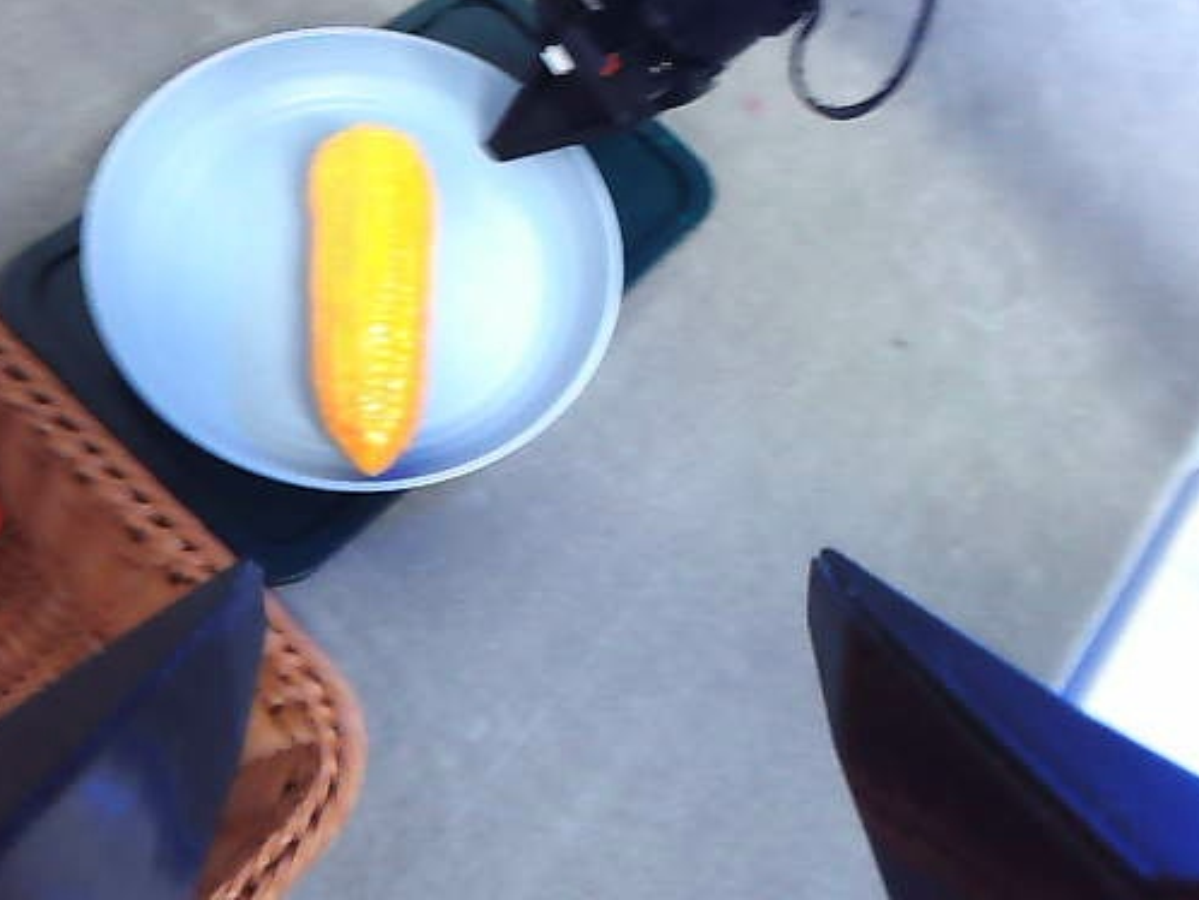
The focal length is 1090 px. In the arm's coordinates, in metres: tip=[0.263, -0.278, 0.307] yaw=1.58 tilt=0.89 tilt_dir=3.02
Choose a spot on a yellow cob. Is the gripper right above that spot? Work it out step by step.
Yellow cob: pixel (369, 179)
Where the gripper would land: (410, 835)
Offset right in the picture: about -0.032 m
Offset up in the picture: about 0.221 m
Picture right, in the arm's axes = (cos(yaw), sin(yaw)) = (cos(1.58), sin(1.58)) = (-0.009, 1.000)
Picture up, in the arm's axes = (-sin(yaw), cos(yaw)) = (-1.000, -0.009)
Move = offset right * picture right + offset up * picture up = -0.032 * (-0.009, 1.000) + 0.221 * (-1.000, -0.009) = (-0.221, -0.034) m
Goal = tip + move = (0.263, -0.278) + (-0.221, -0.034) = (0.042, -0.312) m
Distance to move = sqrt((-0.221)^2 + (-0.034)^2) = 0.224 m
Lined up (within 0.02 m)? 0.224 >= 0.02, so no
